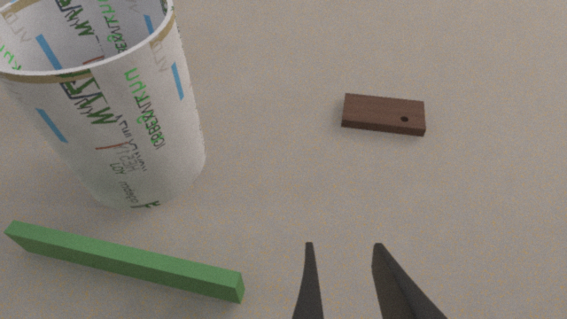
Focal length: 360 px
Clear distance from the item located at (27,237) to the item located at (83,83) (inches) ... 1.3
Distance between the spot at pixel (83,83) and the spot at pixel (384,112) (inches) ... 8.5
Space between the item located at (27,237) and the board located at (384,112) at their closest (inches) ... 5.9
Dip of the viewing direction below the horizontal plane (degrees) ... 50
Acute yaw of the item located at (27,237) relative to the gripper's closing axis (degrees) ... 13
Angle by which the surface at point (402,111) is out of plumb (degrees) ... 90
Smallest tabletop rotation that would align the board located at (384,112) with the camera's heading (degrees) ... 78
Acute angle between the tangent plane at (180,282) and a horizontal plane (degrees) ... 90
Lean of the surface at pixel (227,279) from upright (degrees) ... 90
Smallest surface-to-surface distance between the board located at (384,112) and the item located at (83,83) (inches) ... 4.3
